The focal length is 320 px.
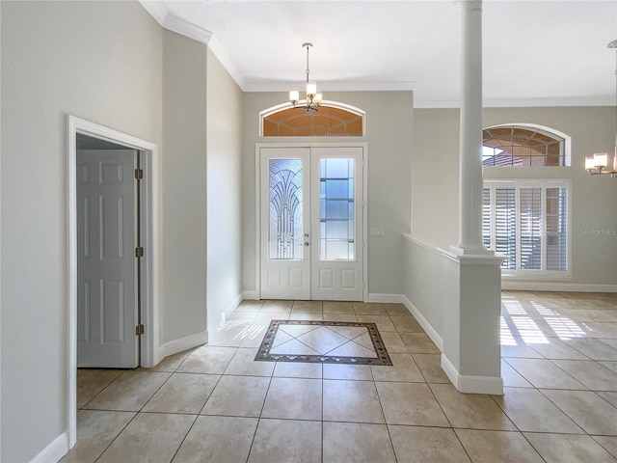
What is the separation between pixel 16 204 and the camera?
171cm

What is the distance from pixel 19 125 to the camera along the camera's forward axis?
5.63ft

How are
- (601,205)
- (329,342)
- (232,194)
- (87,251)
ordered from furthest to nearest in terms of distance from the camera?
1. (601,205)
2. (232,194)
3. (329,342)
4. (87,251)

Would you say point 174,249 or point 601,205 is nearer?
point 174,249

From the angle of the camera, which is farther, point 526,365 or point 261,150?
point 261,150

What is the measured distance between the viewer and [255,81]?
4.95 meters

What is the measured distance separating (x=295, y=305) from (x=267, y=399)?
8.03ft

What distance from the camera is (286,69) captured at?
454 cm

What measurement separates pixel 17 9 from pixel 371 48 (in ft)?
11.0

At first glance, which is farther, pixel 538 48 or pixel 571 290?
pixel 571 290

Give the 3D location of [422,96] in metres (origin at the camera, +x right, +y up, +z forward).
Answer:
(1.96, 2.31, 5.57)

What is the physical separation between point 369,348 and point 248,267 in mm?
2507

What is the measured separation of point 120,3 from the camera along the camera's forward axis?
257 cm

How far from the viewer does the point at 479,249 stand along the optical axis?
268cm

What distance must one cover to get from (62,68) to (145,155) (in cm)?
107

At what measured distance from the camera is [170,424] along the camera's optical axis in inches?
88.5

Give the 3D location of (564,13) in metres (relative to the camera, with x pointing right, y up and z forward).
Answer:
(2.51, 2.15, 3.18)

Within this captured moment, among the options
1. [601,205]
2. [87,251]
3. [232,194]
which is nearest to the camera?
[87,251]

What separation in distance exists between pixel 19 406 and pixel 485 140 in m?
7.03

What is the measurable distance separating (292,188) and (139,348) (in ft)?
10.1

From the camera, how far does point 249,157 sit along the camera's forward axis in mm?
5184

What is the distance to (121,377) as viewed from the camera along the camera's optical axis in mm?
2879

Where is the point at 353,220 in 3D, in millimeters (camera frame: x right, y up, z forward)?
(713, 176, 5156)
